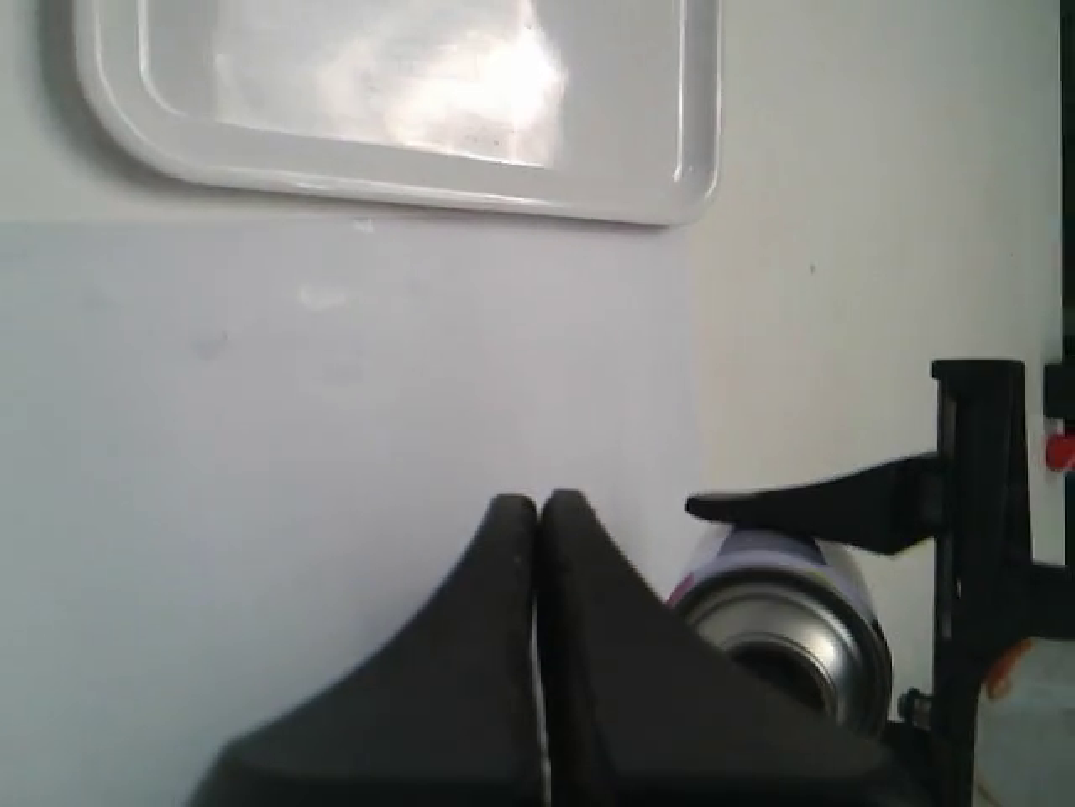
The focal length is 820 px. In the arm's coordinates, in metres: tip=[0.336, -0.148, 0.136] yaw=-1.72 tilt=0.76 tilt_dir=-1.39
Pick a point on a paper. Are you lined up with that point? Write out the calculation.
Paper: pixel (338, 372)
Spot straight below the gripper: (155, 420)
Gap right in the picture ≈ 0.059 m
Gap up in the picture ≈ 0.008 m
Picture right, in the arm's axes = (cos(yaw), sin(yaw)) = (cos(-1.72), sin(-1.72)) = (-0.149, -0.989)
Picture up, in the arm's axes = (-sin(yaw), cos(yaw)) = (0.989, -0.149)
Move = gap right × picture right + gap up × picture up = 0.059 × (-0.149, -0.989) + 0.008 × (0.989, -0.149) = (-0.001, -0.060) m
Target = tip + move = (0.336, -0.148) + (-0.001, -0.060) = (0.335, -0.208) m
Distance to move = √((-0.001)² + (-0.060)²) = 0.060 m
Lined up (within 0.02 m)? 0.060 ≥ 0.02, so no
